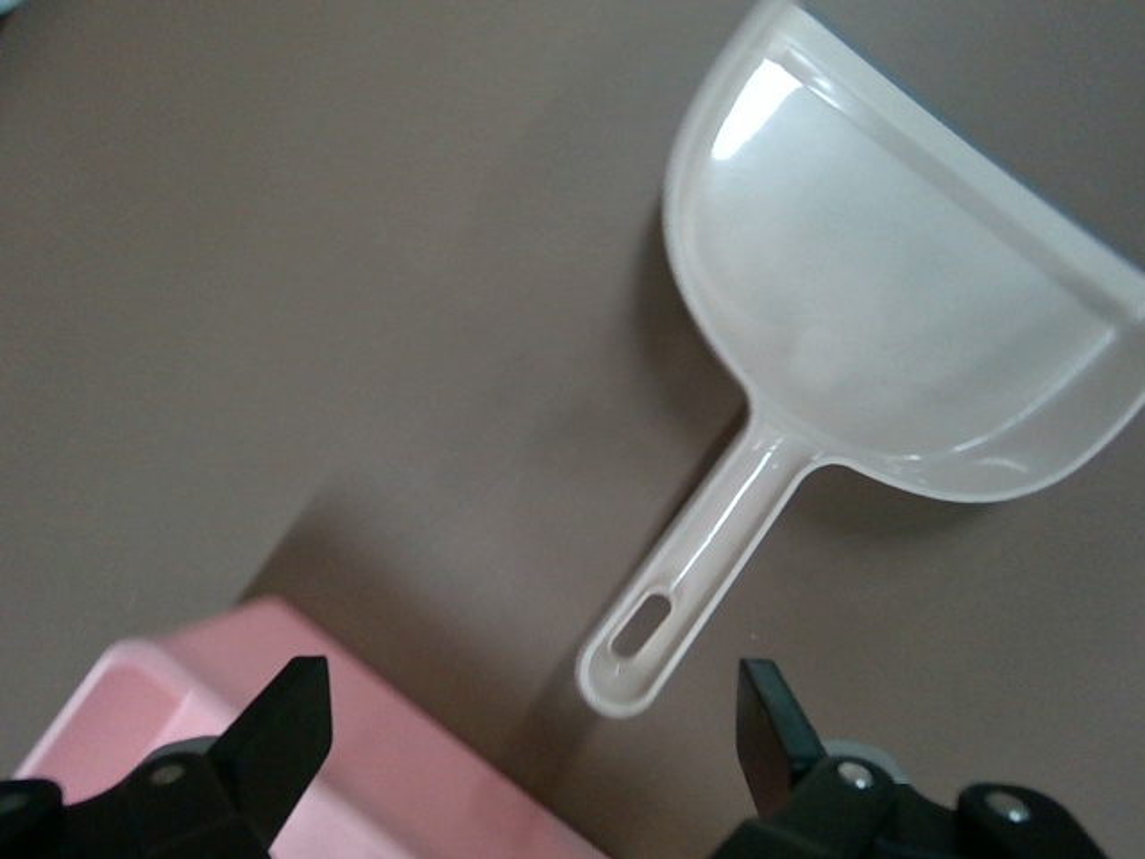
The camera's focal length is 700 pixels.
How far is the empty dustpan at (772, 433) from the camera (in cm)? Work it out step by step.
True span ≈ 31.0 cm
Endpoints: (578, 685), (985, 158)
Span in the image = √((985 − 578)² + (685 − 158)²) = 666 px
Depth = focal length × true span ÷ span in the image = 700 × 31.0 ÷ 666 = 32.6 cm
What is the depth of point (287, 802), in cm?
12.8
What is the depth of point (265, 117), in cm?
33.3
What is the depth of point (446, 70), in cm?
32.7
